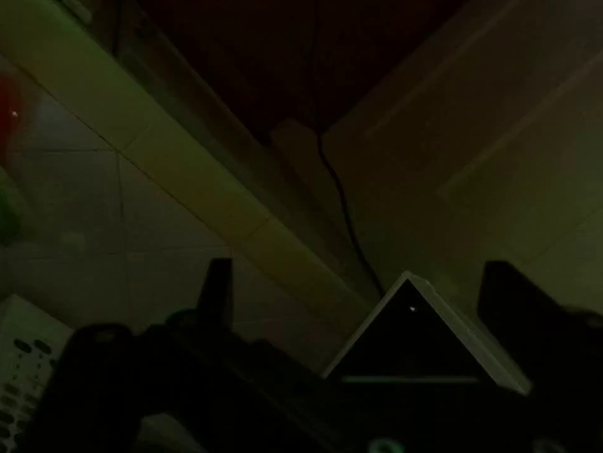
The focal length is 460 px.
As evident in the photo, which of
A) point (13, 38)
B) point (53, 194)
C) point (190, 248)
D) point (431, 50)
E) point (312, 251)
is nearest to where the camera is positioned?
point (13, 38)

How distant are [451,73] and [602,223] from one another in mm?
561

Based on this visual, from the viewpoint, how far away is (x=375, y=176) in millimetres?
1147

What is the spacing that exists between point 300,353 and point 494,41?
3.115 feet

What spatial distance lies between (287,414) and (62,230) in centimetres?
41.4

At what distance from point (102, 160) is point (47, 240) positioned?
0.322ft

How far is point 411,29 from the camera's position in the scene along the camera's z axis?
50.32 inches

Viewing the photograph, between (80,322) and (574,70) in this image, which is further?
(574,70)

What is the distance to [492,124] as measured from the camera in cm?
103.4

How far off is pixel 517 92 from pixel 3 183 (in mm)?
1014

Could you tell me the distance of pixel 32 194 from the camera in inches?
15.75

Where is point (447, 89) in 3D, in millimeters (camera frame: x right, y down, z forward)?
(359, -338, 1171)

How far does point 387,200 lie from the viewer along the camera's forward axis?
108.0cm

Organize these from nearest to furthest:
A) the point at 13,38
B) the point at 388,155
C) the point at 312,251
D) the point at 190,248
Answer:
the point at 13,38 → the point at 190,248 → the point at 312,251 → the point at 388,155

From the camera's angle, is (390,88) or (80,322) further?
(390,88)

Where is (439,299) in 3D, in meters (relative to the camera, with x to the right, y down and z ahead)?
(0.156, 0.083, 0.539)

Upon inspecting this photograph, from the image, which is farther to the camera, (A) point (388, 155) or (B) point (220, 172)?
(A) point (388, 155)

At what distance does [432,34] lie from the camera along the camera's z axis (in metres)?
1.32

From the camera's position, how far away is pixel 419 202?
102.6 cm

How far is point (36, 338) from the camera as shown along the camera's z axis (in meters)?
0.41

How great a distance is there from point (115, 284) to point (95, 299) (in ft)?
0.09

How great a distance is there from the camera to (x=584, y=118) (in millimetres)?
913

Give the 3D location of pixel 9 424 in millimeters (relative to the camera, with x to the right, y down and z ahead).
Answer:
(-217, 147, 328)
